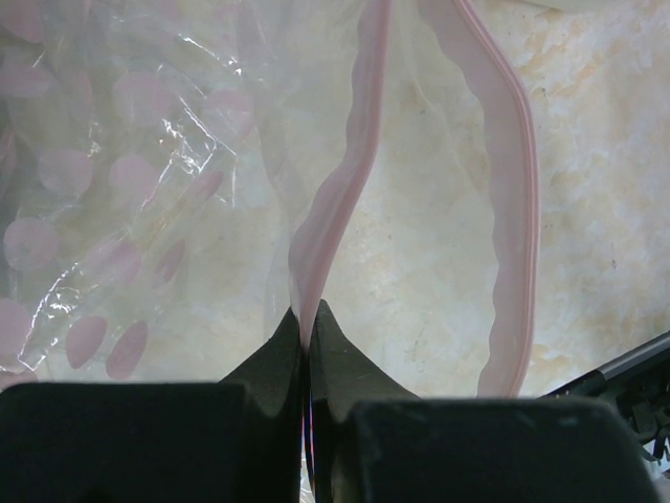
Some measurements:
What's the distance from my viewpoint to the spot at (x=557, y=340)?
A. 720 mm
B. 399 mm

B

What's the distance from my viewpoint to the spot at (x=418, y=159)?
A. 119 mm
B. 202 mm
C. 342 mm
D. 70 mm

C

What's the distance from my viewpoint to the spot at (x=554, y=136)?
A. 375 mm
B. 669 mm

A

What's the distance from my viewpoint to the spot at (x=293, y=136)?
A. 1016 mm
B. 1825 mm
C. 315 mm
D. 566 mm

C

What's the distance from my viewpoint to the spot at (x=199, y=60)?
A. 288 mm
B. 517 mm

A

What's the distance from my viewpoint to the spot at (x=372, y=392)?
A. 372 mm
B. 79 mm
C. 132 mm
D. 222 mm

B

